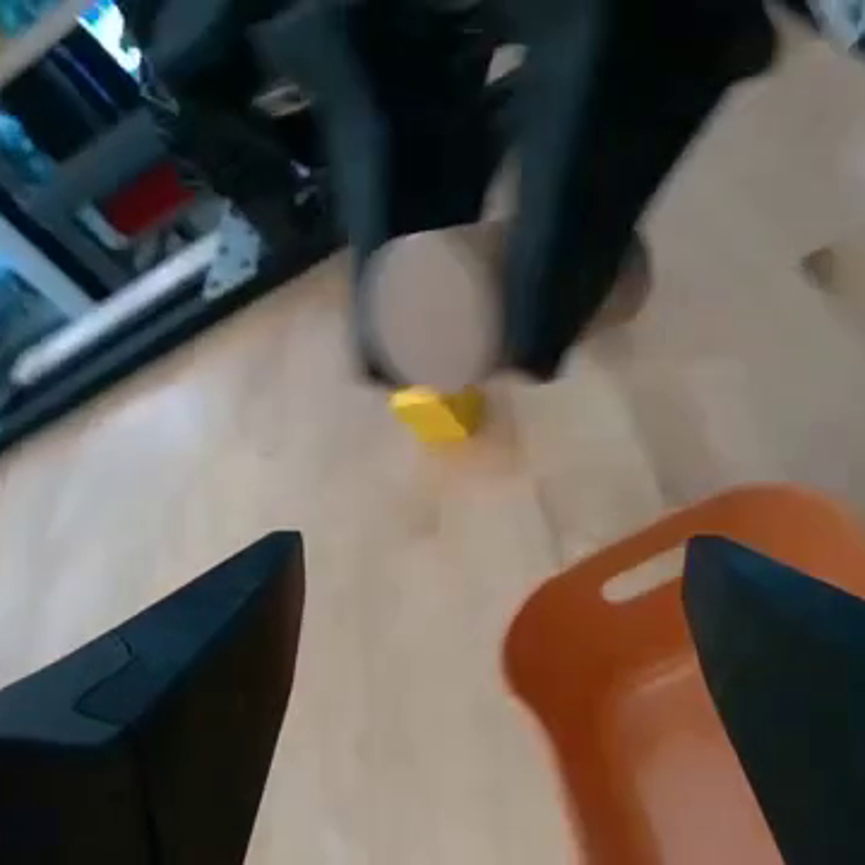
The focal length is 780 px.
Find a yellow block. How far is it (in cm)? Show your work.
Pixel: (443, 416)
Endpoints: (397, 415), (481, 415)
Size in the image = 481 - 397 = 84 px
True size ≈ 4.2 cm
Distance = focal length · true size / size in the image = 780 · 4.2 / 84 = 39.0 cm
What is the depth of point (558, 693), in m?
0.240
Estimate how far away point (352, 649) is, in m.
0.339
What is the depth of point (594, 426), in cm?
34.7
